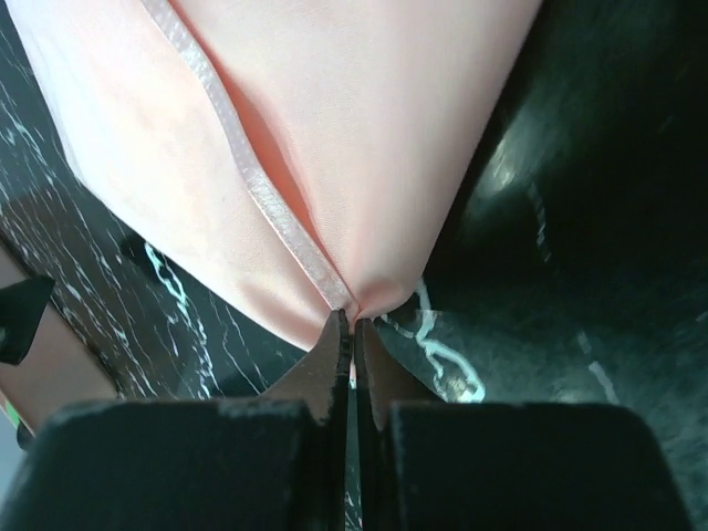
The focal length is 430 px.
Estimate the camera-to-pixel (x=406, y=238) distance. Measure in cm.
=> 12.8 cm
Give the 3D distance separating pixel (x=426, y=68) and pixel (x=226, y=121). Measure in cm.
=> 8.1 cm
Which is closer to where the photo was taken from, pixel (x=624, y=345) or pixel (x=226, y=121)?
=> pixel (x=624, y=345)
